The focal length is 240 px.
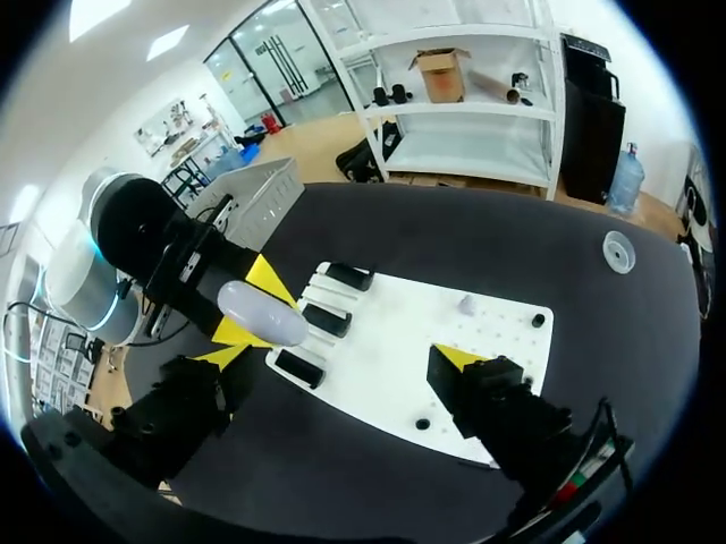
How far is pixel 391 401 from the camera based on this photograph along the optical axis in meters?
0.20

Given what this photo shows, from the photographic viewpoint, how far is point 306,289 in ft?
1.03

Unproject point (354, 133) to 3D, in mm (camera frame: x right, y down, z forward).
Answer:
(60, -1478, 2409)

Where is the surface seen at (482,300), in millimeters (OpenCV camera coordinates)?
(136, 37, 217)

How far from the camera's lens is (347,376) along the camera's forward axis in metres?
0.23

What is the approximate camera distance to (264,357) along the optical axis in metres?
0.28

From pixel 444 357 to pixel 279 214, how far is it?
422 millimetres

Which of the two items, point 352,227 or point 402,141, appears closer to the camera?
point 352,227

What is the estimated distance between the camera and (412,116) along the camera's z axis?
1601 millimetres

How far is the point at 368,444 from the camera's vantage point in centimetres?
18.1

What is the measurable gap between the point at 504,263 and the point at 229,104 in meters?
5.32

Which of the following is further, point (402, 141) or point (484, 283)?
point (402, 141)

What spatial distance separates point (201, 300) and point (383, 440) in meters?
0.20

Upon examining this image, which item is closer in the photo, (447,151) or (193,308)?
(193,308)

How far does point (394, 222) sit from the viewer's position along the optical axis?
33.8 centimetres

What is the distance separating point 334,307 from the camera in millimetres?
281

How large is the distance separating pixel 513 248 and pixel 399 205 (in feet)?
0.59
